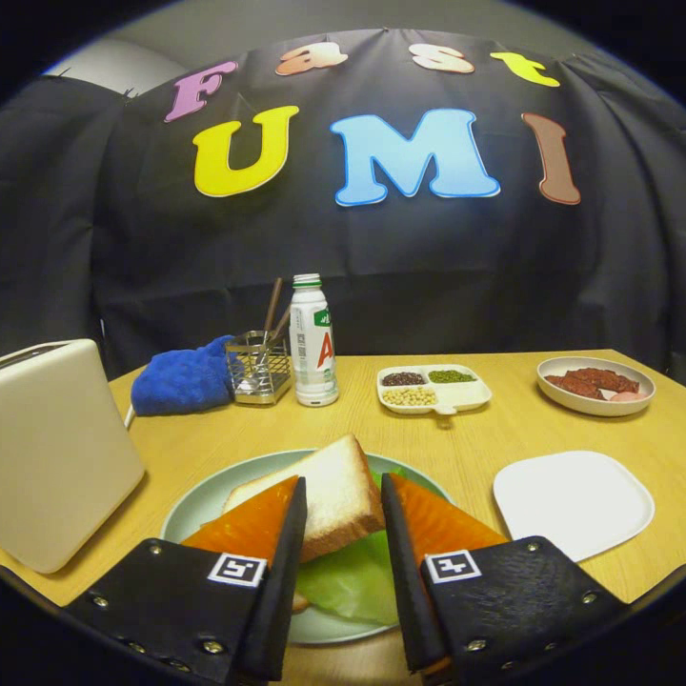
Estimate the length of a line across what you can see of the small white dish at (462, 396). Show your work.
Actual size: about 17.2 cm
Edges: (376, 389), (489, 389)
Size in the image = 489 - 376 = 113 px
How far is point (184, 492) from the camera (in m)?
0.249
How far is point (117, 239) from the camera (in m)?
0.747
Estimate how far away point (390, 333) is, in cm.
69.6
